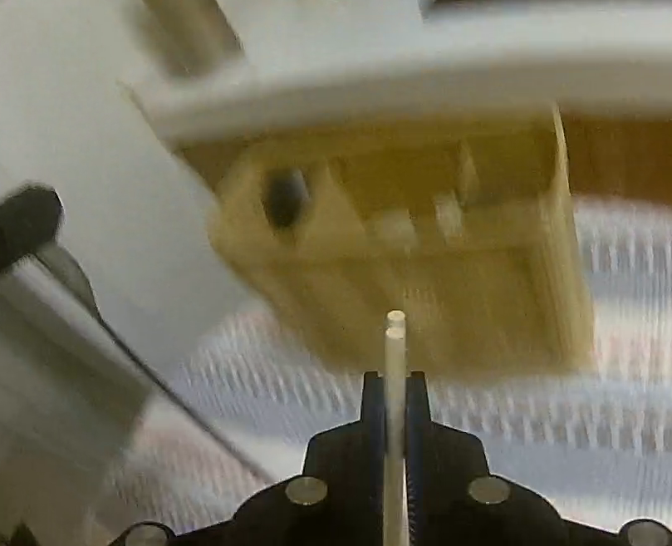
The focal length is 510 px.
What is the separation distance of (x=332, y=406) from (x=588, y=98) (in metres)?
0.287

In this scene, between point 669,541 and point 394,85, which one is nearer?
point 669,541

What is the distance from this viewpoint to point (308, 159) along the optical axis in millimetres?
291

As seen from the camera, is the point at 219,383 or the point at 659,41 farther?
the point at 219,383

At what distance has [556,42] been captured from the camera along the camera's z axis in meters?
0.309

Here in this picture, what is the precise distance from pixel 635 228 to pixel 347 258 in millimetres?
218

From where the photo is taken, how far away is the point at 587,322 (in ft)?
0.895

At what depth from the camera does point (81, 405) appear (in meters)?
0.858

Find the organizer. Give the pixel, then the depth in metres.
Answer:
[422,260], 0.217 metres

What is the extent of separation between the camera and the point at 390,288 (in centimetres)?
24.4

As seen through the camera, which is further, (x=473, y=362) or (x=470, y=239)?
(x=473, y=362)

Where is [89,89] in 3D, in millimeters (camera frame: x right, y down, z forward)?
(-293, -210, 521)

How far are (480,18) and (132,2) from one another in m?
0.431

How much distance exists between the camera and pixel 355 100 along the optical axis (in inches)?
16.84

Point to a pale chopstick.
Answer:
(394, 476)

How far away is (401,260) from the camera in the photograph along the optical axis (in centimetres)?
22.1

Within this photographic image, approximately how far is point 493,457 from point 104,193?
0.506 m

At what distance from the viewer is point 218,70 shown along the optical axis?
1.759 feet

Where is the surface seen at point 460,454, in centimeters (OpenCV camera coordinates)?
(2.3, 3.5, 9.1)
